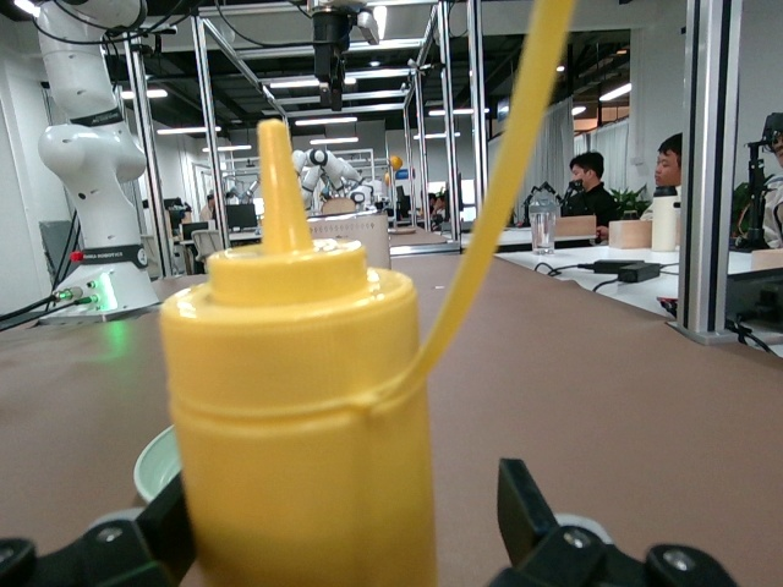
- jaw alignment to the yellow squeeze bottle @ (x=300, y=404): 0 inches to the left and 2 inches up
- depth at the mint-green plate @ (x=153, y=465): 13 inches
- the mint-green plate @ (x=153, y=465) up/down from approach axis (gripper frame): 3 inches down
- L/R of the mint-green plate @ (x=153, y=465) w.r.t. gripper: left
